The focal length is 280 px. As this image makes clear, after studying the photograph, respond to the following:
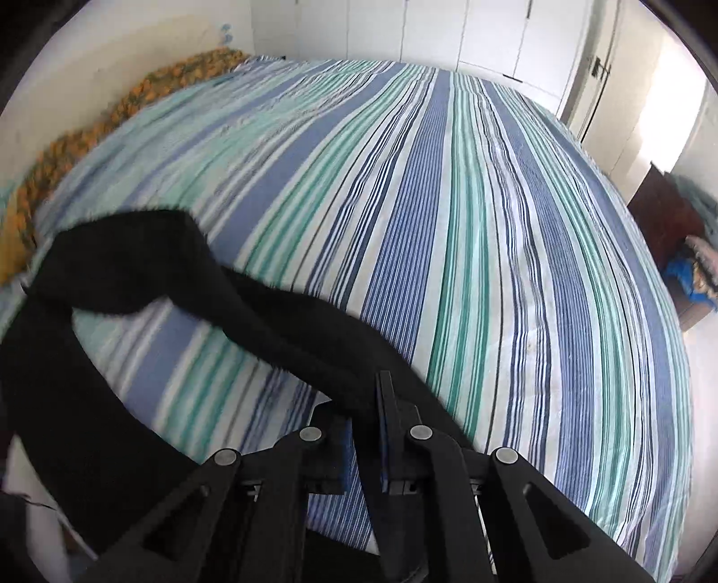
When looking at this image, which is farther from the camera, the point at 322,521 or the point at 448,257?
the point at 448,257

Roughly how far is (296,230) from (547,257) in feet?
1.014

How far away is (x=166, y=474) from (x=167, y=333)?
0.472 feet

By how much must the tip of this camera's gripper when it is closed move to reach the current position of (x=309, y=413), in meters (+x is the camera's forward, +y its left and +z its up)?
(0.072, 0.043, -0.045)

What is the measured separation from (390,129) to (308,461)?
54.9 cm

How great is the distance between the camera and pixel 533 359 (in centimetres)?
22.1

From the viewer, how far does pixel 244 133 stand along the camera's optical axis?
0.456 meters

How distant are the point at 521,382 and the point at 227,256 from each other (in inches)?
12.93

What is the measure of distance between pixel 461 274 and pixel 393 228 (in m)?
0.091

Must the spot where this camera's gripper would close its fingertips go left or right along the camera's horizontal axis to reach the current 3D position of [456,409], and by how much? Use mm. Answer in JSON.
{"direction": "right", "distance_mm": 73}

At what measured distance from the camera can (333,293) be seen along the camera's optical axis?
255 millimetres

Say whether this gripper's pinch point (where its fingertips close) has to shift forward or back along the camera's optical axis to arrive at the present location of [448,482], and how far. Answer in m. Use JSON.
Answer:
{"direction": "back", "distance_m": 0.074}

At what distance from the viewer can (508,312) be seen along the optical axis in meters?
0.246

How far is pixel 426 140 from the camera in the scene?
0.424 m

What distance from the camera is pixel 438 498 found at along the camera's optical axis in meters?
0.050

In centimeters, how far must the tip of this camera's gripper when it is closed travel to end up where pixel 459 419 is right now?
11.4

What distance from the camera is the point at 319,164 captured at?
36.9 centimetres

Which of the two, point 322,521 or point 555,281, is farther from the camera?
point 555,281

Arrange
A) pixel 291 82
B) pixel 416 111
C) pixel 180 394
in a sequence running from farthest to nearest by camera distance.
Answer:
pixel 291 82 → pixel 416 111 → pixel 180 394

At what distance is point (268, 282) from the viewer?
263 mm

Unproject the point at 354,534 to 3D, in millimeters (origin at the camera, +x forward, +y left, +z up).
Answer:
(152, 7, -167)

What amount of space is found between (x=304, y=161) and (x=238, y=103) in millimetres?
538

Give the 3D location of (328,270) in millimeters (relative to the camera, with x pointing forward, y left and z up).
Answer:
(268, 35, 38)

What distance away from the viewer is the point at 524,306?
25.0 cm

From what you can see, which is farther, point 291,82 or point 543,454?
point 291,82

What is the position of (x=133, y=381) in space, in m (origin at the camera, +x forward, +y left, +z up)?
(0.202, 0.239, -0.075)

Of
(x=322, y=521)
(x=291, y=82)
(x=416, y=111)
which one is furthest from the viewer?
(x=291, y=82)
